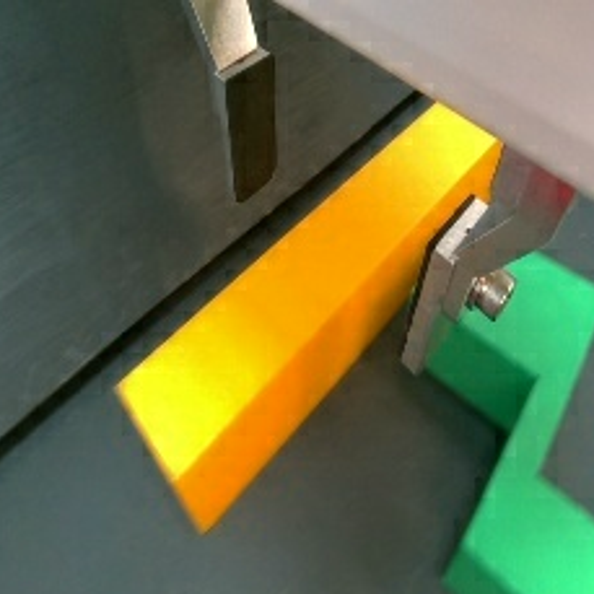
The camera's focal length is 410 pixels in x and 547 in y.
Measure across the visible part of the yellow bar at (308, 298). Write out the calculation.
Physical span ≈ 5.5 cm
Edge pixels: (262, 258), (365, 349)
Span in pixels = √((365 - 262)² + (349 - 258)²) = 137 px
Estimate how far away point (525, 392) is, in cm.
14.4
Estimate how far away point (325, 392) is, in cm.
17.3
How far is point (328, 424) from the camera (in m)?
0.167
